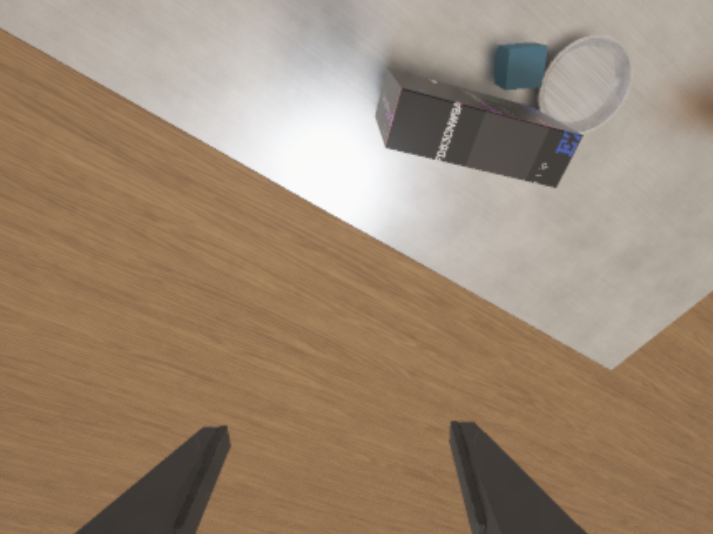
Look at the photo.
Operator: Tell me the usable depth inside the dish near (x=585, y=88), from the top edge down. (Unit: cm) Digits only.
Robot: 1
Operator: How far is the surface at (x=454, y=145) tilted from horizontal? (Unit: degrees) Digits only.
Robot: 0
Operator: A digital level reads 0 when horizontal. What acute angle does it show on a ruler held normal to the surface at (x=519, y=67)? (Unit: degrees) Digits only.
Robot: 90
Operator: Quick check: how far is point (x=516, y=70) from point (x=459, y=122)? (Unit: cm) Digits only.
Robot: 7
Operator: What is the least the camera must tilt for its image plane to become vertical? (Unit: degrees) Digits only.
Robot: 58
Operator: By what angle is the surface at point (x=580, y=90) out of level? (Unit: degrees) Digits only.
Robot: 0
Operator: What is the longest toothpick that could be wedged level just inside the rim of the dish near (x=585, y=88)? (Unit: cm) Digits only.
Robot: 6
